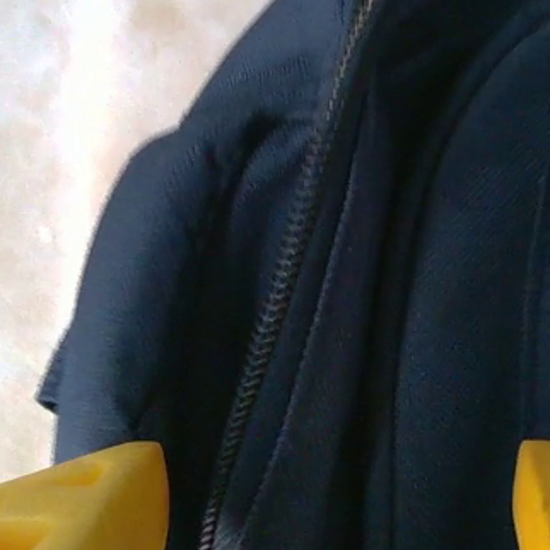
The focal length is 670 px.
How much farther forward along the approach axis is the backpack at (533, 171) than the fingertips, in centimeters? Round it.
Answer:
It's 5 cm.
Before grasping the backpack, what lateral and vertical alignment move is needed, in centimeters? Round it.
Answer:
4 cm to the right and 3 cm up in the gripper's own frame.
